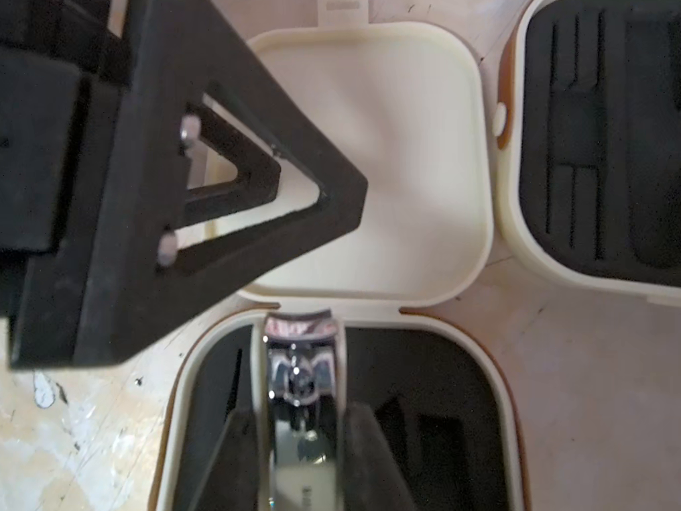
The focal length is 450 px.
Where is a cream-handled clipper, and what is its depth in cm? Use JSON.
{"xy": [299, 343], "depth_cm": 9.6}
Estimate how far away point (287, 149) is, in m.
0.11
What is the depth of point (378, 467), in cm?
7.9
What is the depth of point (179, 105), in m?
0.09
